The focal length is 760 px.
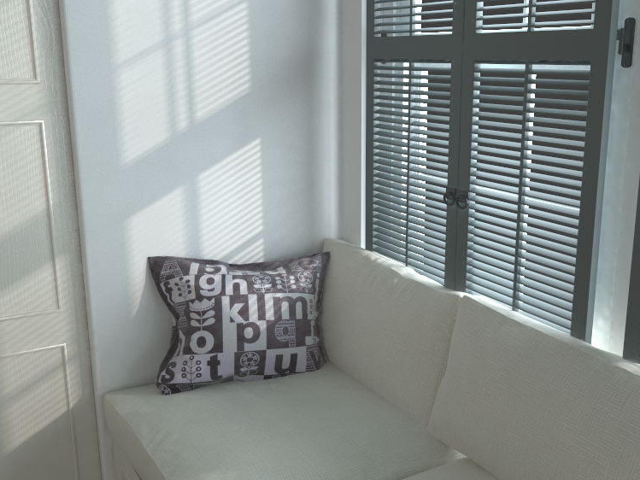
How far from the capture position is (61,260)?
6.77 feet

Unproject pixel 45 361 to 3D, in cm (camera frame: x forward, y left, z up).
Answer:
(210, 75, -33)

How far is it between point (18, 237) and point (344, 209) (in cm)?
95

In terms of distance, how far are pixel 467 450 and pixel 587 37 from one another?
0.92 metres

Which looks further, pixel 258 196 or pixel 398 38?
pixel 258 196

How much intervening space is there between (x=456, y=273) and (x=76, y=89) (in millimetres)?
1073

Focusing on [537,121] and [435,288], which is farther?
[435,288]

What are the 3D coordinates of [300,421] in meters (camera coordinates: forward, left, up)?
(1.87, 0.05, -0.45)

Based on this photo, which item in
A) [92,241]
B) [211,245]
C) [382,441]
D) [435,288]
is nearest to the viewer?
[382,441]

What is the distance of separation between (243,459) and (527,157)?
0.92m

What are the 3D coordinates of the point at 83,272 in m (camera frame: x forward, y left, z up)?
(2.10, 0.64, -0.09)

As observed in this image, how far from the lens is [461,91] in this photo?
1793mm

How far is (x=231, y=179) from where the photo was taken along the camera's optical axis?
7.25 feet

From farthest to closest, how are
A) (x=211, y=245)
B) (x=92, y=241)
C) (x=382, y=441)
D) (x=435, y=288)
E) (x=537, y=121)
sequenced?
1. (x=211, y=245)
2. (x=92, y=241)
3. (x=435, y=288)
4. (x=382, y=441)
5. (x=537, y=121)

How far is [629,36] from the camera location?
1418mm

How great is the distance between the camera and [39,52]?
194 cm

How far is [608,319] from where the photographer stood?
155 centimetres

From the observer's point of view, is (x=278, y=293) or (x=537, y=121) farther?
(x=278, y=293)

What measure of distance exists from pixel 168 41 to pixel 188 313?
29.0 inches

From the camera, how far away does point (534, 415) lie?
150 cm

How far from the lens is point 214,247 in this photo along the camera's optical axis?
2229 millimetres

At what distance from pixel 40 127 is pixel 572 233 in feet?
4.37

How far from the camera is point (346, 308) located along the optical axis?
2.16 meters
